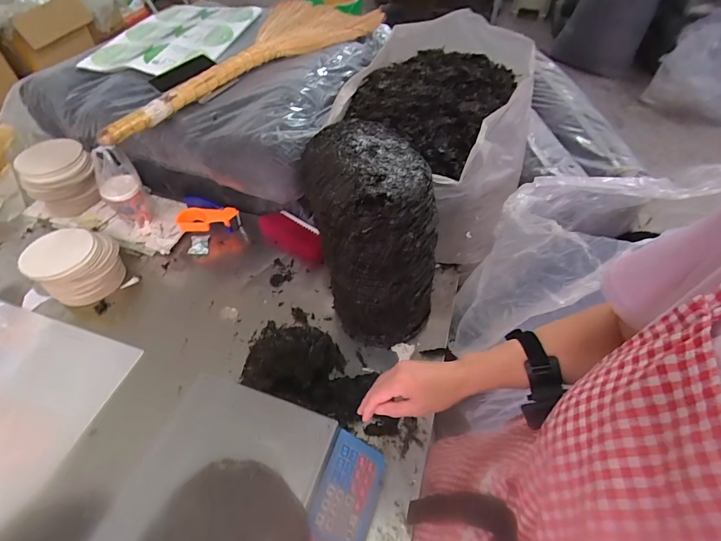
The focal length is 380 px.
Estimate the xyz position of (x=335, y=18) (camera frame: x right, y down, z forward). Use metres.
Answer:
(-0.071, -0.726, 1.094)

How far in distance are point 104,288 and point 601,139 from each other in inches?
53.92

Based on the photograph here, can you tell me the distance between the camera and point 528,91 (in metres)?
0.841

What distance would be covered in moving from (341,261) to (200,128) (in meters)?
0.470

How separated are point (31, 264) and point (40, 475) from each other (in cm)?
56.9

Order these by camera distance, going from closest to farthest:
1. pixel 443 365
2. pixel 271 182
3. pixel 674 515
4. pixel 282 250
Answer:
pixel 674 515
pixel 443 365
pixel 271 182
pixel 282 250

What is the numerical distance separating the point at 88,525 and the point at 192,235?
2.021 ft

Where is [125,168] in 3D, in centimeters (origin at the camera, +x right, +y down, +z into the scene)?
(-55.2, -23.9, 89.2)

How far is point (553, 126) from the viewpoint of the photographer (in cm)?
121.1

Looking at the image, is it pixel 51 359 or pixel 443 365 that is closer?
pixel 443 365

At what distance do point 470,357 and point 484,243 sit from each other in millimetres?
485

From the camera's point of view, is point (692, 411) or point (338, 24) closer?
point (692, 411)

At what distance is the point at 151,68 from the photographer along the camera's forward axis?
0.946 meters

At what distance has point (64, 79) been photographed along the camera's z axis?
2.985ft

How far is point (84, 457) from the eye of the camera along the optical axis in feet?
2.096

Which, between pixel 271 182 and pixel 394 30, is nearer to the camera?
pixel 271 182

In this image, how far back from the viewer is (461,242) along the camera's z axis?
87.8 centimetres

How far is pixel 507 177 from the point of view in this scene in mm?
827

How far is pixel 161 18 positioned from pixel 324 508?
4.478 feet

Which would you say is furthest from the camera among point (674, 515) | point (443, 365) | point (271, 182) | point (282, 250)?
point (282, 250)

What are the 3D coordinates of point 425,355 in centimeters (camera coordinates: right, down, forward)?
(13.7, 17.7, 78.9)

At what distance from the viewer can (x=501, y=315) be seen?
696mm

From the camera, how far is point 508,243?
0.661 m
